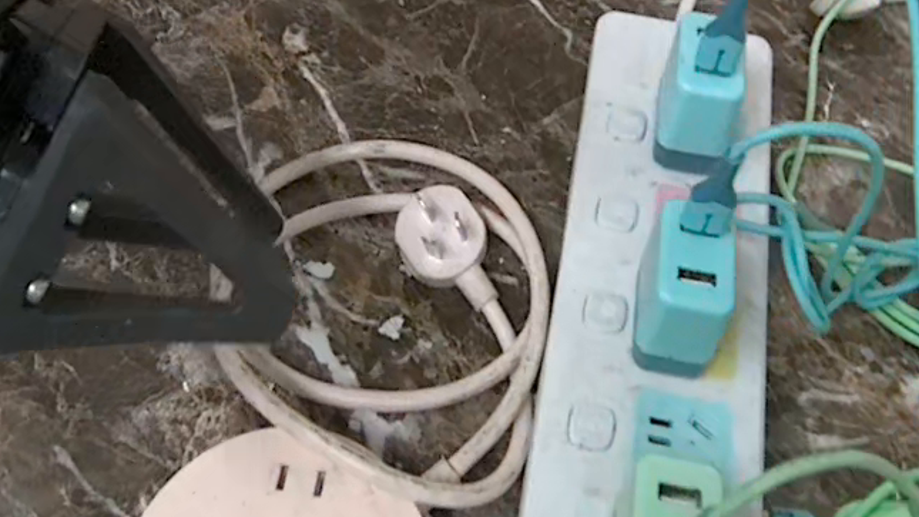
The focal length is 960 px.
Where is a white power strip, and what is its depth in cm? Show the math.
Position in the image: (611, 406)
Edges: (540, 377), (763, 381)
Span in the image = √((763 − 540)² + (381 − 377)²) = 223 px
True span ≈ 7.9 cm
Depth = focal length × true span ÷ span in the image = 960 × 7.9 ÷ 223 = 34.0 cm
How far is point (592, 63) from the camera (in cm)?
41.6
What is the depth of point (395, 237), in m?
0.380
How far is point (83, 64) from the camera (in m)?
0.233
